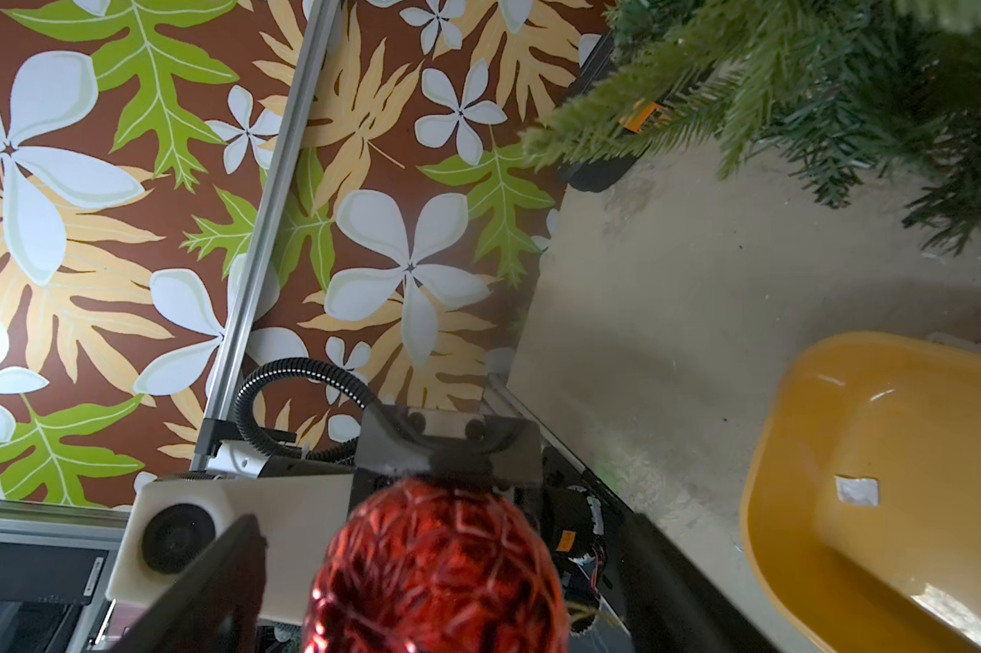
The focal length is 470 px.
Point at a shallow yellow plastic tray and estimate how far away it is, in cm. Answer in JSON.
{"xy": [974, 434], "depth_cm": 26.0}
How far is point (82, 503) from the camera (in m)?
0.623
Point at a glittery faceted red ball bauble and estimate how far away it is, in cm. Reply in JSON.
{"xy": [437, 604], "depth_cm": 8.6}
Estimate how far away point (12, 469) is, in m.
0.591
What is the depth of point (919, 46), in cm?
16.4
